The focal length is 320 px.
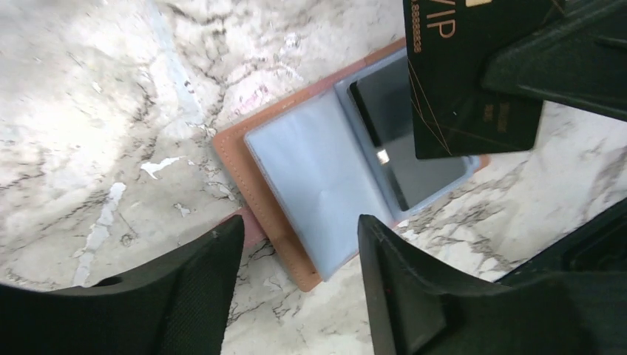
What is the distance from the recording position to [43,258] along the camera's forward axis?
0.15 metres

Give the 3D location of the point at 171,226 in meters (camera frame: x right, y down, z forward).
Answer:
(-0.076, 0.024, 0.167)

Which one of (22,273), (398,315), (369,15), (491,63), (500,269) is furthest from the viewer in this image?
(500,269)

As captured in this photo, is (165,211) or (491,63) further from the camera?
(165,211)

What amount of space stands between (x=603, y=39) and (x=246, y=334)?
0.21 metres

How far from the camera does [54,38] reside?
14.1 centimetres

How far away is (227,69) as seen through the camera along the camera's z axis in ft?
0.55

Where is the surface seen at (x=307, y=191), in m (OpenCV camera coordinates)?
(-0.005, 0.006, 0.176)

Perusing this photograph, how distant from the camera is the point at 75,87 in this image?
14.6cm

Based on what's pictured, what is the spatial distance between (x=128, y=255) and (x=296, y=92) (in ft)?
0.40

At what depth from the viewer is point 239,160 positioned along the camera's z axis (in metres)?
0.17

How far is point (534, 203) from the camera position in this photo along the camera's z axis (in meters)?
0.26

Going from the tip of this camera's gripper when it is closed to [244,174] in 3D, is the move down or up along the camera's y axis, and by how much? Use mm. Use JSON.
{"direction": "up", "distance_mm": 22}

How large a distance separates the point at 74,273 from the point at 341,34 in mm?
188

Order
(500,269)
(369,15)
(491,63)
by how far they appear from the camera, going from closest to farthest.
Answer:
(491,63) < (369,15) < (500,269)

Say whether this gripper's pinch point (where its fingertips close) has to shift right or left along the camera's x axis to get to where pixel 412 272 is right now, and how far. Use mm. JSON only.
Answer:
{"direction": "right", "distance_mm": 31}

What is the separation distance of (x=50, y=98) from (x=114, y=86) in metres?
0.03

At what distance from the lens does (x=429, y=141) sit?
154 millimetres

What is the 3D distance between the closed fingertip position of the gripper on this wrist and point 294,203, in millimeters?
22

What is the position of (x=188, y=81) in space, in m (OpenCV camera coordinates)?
(-0.065, -0.051, 0.161)

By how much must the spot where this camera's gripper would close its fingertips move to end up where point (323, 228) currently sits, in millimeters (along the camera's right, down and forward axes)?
(11, 7, 29)

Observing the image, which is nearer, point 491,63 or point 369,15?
point 491,63

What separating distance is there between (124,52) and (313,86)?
95 millimetres

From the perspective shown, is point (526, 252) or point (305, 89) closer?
point (305, 89)

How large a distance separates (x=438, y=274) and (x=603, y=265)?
0.32 metres

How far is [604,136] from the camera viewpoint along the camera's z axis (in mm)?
279

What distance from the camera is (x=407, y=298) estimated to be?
7.3 centimetres
